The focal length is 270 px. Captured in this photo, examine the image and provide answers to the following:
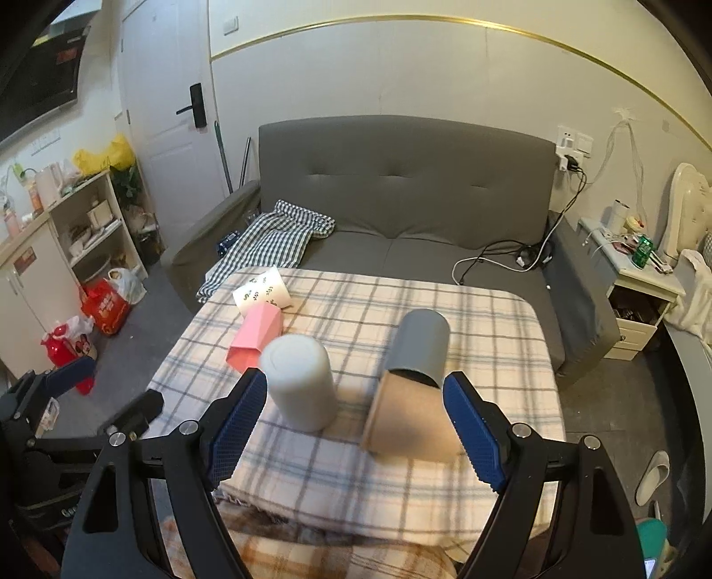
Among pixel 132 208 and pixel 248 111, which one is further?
pixel 132 208

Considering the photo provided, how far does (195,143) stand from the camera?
1.124m

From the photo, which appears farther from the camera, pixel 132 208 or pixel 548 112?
pixel 132 208

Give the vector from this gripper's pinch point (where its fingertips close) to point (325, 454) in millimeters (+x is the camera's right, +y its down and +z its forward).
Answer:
(-34, 133, 135)

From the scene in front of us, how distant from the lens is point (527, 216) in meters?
0.813

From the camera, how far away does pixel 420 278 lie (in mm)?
819

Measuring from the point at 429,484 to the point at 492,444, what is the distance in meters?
0.225

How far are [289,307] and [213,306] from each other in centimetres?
14.8

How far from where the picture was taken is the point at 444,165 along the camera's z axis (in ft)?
2.707

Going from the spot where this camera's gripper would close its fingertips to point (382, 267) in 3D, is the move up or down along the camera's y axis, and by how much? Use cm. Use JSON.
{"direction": "up", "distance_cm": 13.7}

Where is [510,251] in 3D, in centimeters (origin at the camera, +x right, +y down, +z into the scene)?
(56.9, -17.4, 88.8)

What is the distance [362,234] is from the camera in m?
1.029

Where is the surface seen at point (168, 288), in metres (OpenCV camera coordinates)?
(-1.132, -0.062, 1.375)

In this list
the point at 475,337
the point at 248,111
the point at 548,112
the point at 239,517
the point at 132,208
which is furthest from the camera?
the point at 132,208

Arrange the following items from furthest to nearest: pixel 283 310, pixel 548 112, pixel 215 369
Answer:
pixel 548 112 → pixel 283 310 → pixel 215 369

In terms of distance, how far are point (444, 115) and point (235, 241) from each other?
36.07 inches

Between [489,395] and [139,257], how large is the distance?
2.028 meters

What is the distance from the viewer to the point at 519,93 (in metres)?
0.639

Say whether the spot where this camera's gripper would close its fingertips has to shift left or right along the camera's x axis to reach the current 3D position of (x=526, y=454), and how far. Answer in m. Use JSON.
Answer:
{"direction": "right", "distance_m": 0.048}

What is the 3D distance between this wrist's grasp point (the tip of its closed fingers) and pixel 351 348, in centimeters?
25.1

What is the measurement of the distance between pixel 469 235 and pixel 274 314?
0.804m

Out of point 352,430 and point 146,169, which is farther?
point 146,169

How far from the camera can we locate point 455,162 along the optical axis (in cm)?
80.8

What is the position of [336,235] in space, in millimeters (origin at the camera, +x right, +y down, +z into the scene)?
(-75, -243, 1026)

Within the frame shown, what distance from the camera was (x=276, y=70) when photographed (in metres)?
0.810

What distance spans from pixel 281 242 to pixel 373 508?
32.73 inches

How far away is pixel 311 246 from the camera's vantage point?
3.200ft
